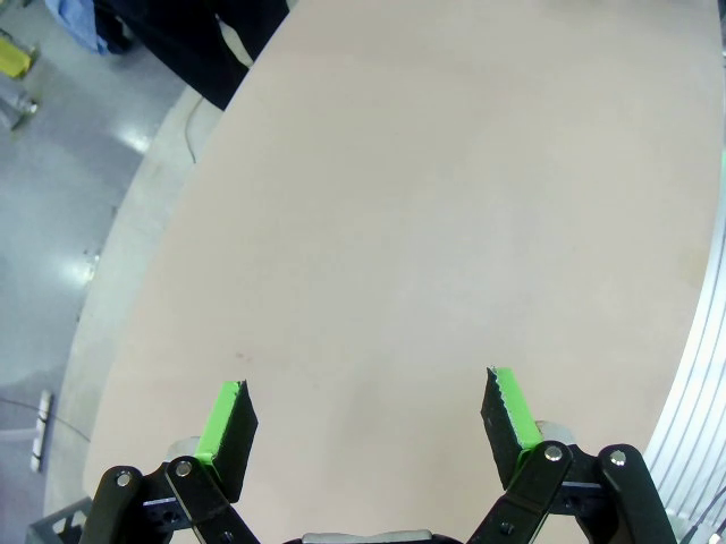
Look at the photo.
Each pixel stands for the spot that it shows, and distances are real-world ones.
Input: how far is it the spot at (261, 86) to the spot at (44, 248)
Reply in plain English.
Output: The 3D distance between the spot at (261, 86) and the spot at (44, 248) comes to 196.7cm.
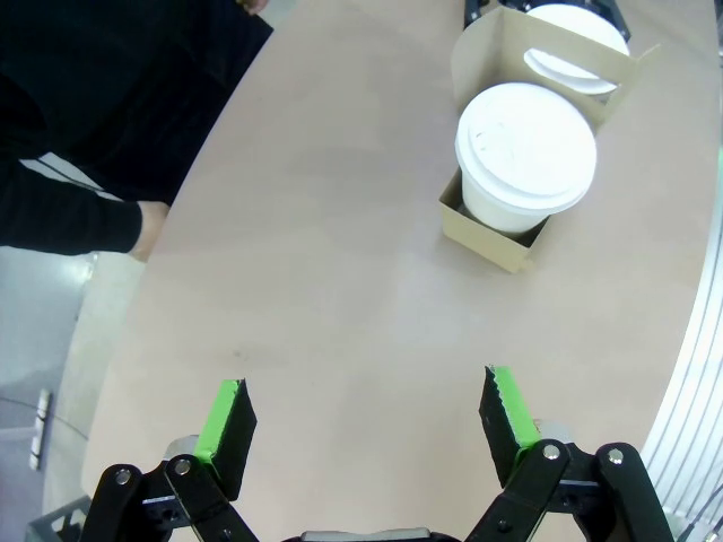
Input: how far is it the spot at (333, 422) to the spot at (191, 514)
Reply in plain English.
Output: The 3D distance between the spot at (333, 422) and the spot at (191, 514) comes to 32.9cm.
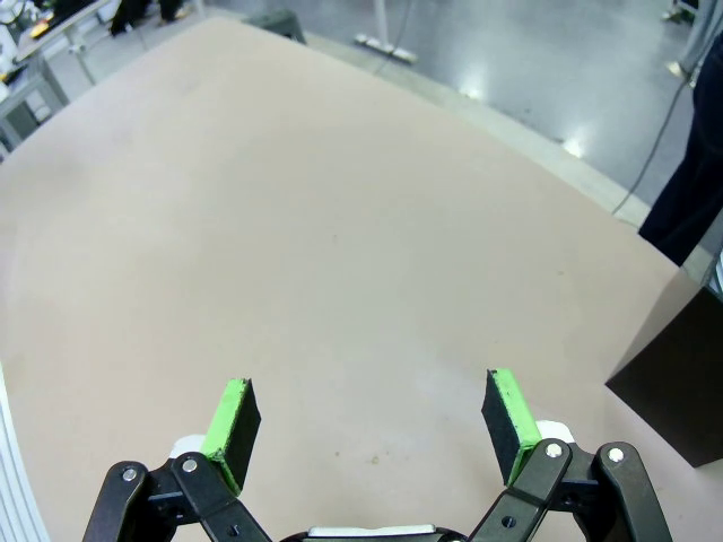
Input: how far is it the spot at (41, 332) to the spot at (366, 182)
Reply in plain English.
Output: The 3D distance between the spot at (41, 332) and the spot at (366, 182) comes to 39.7cm.
